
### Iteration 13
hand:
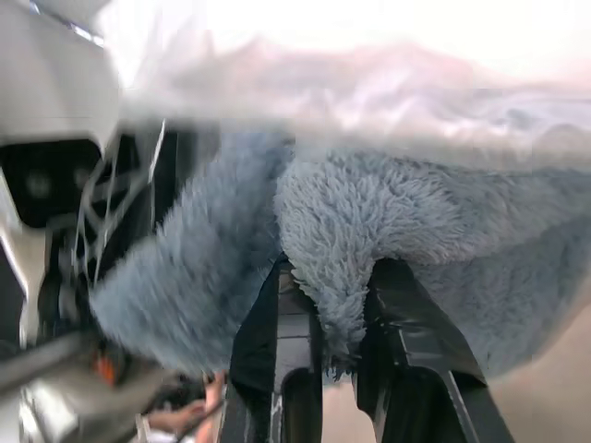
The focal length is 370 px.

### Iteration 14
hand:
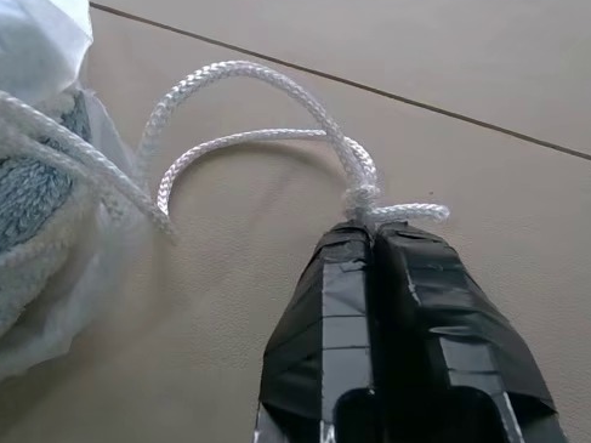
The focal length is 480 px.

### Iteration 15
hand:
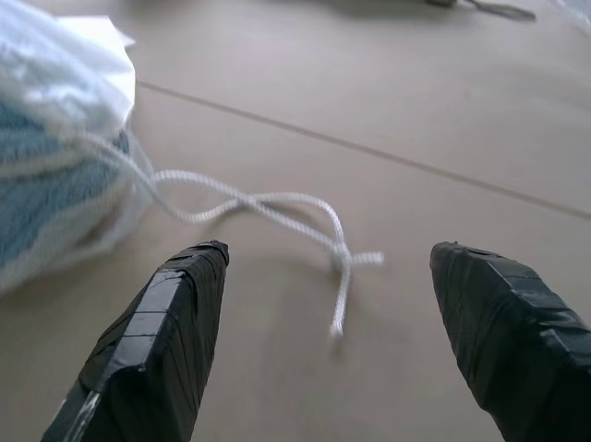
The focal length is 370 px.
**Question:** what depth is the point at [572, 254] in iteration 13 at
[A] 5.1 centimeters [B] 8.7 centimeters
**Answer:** [B] 8.7 centimeters

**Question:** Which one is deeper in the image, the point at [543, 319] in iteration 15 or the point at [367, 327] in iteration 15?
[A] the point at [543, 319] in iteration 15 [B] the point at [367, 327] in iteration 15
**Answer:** [B] the point at [367, 327] in iteration 15

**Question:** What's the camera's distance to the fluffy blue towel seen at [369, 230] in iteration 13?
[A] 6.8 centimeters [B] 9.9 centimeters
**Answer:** [A] 6.8 centimeters

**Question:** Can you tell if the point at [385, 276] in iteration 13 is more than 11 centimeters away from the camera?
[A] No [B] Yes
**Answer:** [A] No

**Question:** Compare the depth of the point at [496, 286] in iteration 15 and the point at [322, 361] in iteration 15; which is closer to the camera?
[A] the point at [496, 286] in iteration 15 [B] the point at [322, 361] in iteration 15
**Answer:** [A] the point at [496, 286] in iteration 15

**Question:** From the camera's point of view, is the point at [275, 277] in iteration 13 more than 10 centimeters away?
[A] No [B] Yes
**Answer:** [A] No

